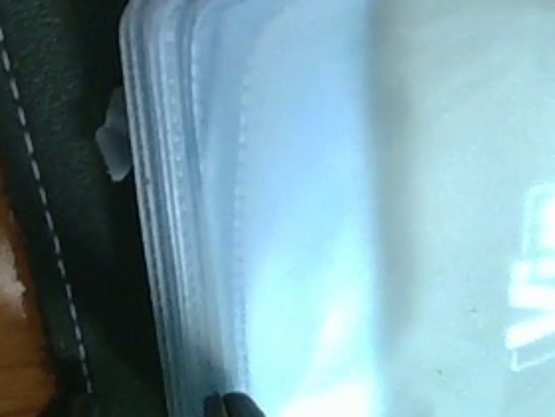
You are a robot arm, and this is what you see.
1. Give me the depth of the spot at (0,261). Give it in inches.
3.3 inches
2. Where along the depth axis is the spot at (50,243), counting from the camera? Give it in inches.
3.3 inches
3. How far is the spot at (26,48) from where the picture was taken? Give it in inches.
2.9 inches
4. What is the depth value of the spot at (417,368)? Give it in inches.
4.6 inches
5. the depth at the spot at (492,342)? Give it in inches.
4.7 inches
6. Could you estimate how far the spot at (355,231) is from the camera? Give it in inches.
4.0 inches
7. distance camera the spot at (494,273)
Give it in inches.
4.4 inches
